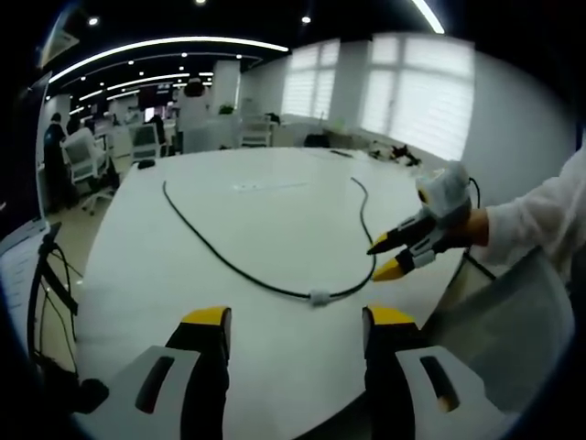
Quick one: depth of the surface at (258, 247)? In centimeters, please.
Around 37.9 centimeters
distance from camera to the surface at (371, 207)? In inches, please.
Around 24.3 inches
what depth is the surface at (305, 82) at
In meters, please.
Around 3.136 meters
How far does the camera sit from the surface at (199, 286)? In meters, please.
Around 0.273 meters
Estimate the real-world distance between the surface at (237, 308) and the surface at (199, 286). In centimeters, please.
Around 7.6 centimeters
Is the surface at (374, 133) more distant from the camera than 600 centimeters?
No
